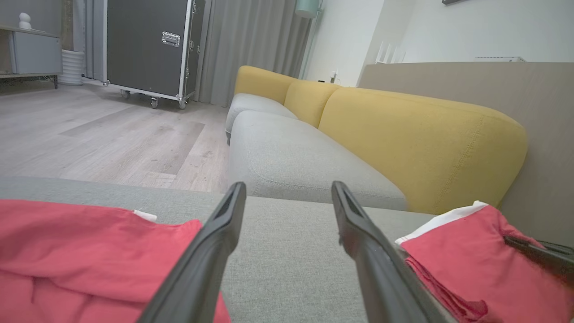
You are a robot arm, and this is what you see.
Would you say the spot at x=206, y=57 sits under 20 feet away from the camera? Answer yes or no.
Yes.
Guess how far the black wheeled case @ x=148, y=45 is from the lens. Tell me briefly.
Roughly 6 feet from the viewpoint.
depth of the spot at x=311, y=14
Answer in a sentence.
The depth is 9 feet.
How far does the black wheeled case @ x=148, y=45 sit from the spot at x=210, y=138? Tell me briefly.
About 4 feet, straight-line.
Tell me the distance between the spot at x=206, y=57 and the spot at x=232, y=119. Tell me briefly.
Looks like 7 feet.
Estimate, in the real 3D scene, the distance from the spot at x=54, y=51 to the spot at x=349, y=20. Tell me briefly.
Close to 9 feet.
How far off is the spot at x=210, y=138 from whoever took this picture? Tell me briefly.
Approximately 6 feet.
